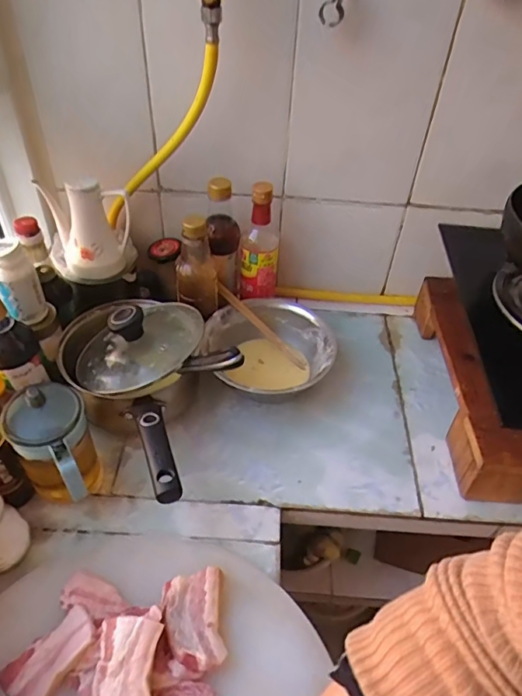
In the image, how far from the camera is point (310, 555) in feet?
2.827

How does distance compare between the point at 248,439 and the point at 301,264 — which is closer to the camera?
the point at 248,439

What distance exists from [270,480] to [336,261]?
488mm

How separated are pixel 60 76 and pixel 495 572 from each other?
80.7 centimetres

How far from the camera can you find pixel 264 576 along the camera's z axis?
0.590 metres

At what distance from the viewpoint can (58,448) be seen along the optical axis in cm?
56.7

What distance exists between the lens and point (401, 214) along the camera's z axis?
891 millimetres

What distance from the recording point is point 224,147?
892 millimetres

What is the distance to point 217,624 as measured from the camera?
0.531m

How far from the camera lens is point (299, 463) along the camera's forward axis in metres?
0.724

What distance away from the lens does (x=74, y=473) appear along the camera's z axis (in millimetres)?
574

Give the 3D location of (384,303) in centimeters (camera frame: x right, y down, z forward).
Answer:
(24.3, -8.8, 101.8)

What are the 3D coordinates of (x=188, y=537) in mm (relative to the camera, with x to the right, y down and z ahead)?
(-89, 234, 635)

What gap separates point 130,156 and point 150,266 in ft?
0.587

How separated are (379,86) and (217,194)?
0.320 metres

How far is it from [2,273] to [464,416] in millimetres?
633

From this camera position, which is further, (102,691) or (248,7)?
(248,7)

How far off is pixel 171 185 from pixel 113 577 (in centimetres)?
60.5

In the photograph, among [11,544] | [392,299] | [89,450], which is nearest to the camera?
[11,544]

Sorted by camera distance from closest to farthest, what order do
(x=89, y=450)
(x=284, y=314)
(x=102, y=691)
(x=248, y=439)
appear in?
(x=102, y=691), (x=89, y=450), (x=248, y=439), (x=284, y=314)

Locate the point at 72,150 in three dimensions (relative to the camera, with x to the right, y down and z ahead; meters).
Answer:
(-0.298, -0.313, 0.814)

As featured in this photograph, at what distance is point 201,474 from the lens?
69.6 cm

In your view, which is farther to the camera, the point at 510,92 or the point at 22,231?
the point at 510,92
